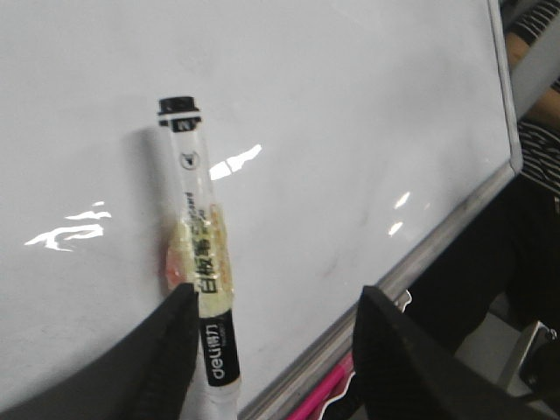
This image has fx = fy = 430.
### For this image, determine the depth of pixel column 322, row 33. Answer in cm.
roughly 24.1 cm

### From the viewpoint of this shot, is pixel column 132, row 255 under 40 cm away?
yes

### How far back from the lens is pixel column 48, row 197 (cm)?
roughly 14.5 cm

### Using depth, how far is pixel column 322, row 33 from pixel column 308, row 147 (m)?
roughly 0.065 m

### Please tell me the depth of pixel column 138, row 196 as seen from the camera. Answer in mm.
roughly 166 mm

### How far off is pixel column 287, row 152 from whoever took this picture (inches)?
roughly 8.8 in

